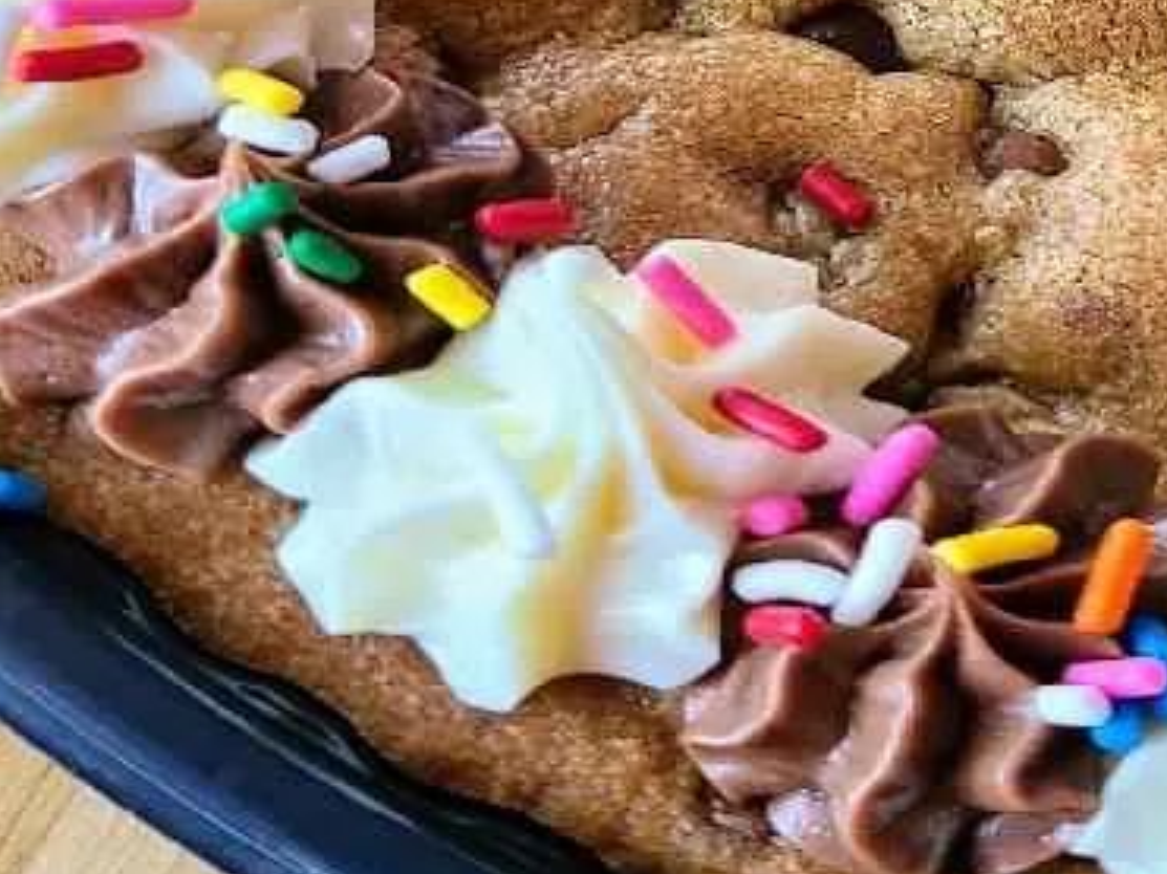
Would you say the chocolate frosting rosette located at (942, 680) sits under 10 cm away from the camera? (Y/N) N.
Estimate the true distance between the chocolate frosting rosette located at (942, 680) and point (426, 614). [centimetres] Roughly 3.1 cm in a straight line.
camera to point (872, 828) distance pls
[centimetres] It's roughly 28.0 cm from the lens.
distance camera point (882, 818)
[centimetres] 28.1 cm from the camera.
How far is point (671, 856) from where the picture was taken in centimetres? Looks like 28.2 cm.
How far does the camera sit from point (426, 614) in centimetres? Roughly 28.5 cm.
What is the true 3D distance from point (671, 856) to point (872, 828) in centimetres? Around 1.2 cm, point to point.
